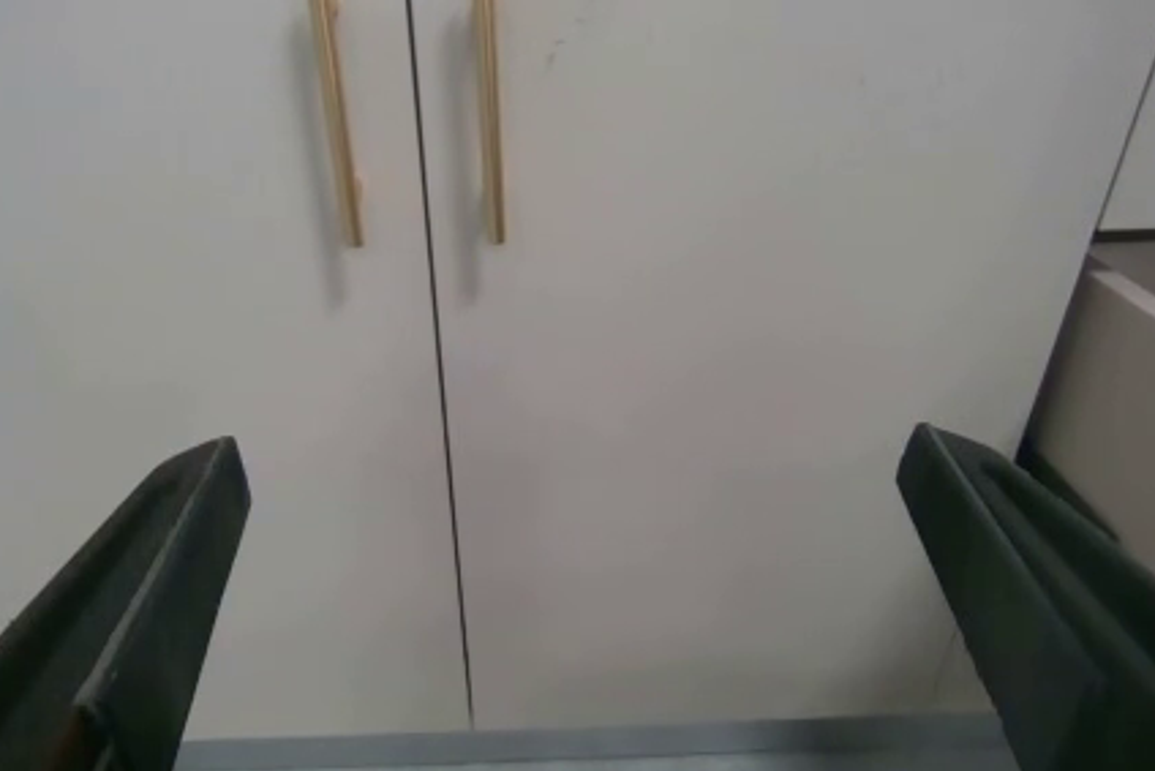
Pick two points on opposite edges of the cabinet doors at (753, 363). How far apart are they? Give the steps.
Real size ≈ 39.5 cm
Edge pixels: (445, 363), (1044, 363)
Apparent size = 1044 − 445 = 599 px
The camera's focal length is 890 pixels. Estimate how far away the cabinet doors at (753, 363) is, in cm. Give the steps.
Distance = focal length × real size / apparent size = 890 × 39.5 / 599 = 58.7 cm
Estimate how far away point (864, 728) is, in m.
0.864
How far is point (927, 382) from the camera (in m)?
0.589
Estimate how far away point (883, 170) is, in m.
0.507
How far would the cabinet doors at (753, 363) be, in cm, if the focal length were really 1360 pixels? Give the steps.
Distance = focal length × real size / apparent size = 1360 × 39.5 / 599 = 89.7 cm
